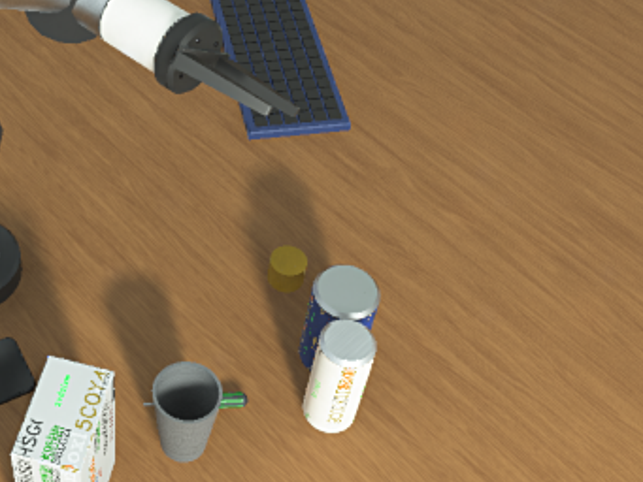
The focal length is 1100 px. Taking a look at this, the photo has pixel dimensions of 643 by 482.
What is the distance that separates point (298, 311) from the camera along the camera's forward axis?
122.2 centimetres

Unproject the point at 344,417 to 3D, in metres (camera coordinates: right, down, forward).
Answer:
(0.020, 0.173, 1.111)

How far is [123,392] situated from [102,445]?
153mm

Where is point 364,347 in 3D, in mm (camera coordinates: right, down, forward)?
(38, 98, 1046)

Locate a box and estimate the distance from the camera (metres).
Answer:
[65,452], 0.896 metres

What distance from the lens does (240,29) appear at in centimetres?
147.4

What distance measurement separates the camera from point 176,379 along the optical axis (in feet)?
3.479

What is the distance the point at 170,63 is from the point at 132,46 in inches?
2.06

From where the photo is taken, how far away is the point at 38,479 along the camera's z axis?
91.5 cm

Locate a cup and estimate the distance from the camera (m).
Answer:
[185,400], 1.089 m

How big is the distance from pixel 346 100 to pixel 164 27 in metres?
0.465

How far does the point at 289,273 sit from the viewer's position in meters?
1.212

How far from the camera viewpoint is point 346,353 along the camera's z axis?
3.408 feet

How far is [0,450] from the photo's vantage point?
106.7 centimetres

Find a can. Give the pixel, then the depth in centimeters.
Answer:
(338,375), 104.8 centimeters

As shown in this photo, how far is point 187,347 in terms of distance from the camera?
1.173 meters
